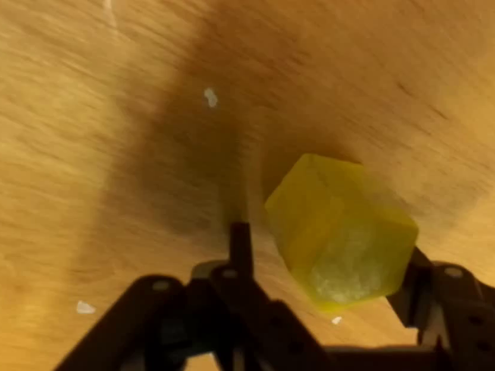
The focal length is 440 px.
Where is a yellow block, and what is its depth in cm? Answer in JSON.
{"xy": [347, 232], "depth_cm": 11.5}
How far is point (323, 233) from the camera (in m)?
0.118
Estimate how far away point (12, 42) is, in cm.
12.7
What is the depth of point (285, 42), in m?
0.137
